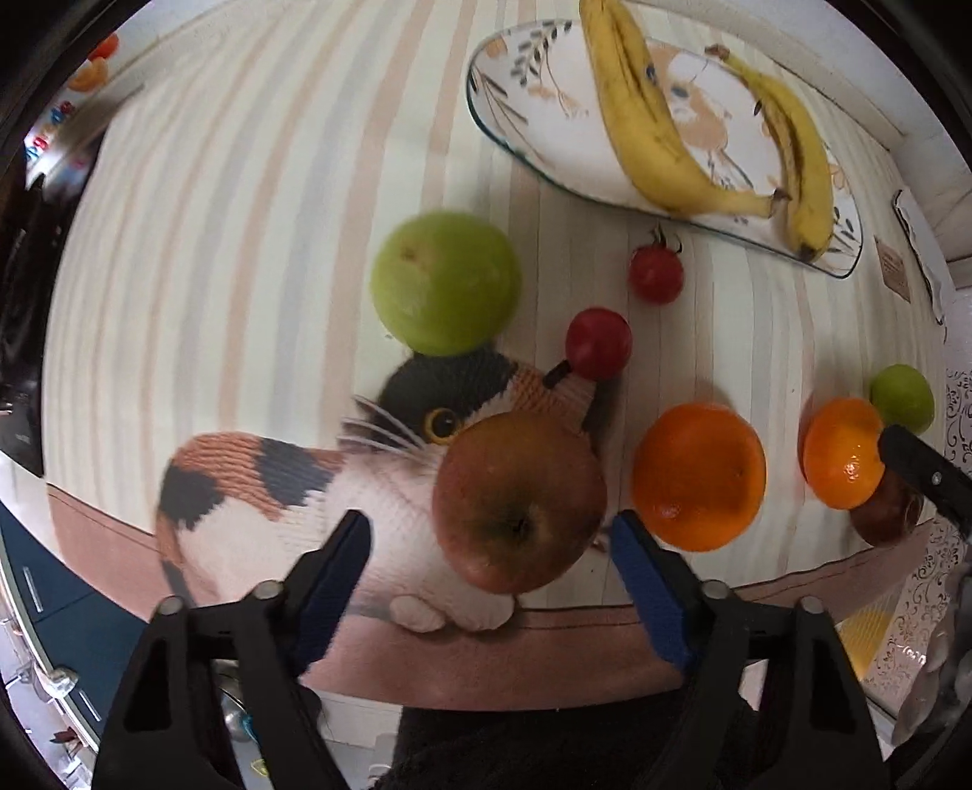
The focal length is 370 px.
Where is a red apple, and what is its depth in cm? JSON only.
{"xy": [521, 494], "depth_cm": 10.4}
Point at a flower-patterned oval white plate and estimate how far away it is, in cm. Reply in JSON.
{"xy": [531, 94], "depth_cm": 15.0}
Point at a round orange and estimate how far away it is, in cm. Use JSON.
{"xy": [700, 462], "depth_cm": 11.9}
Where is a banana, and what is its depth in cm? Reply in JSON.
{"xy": [663, 171], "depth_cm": 12.4}
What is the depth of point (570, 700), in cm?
16.8
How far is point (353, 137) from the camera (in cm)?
15.8
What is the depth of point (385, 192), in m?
0.160
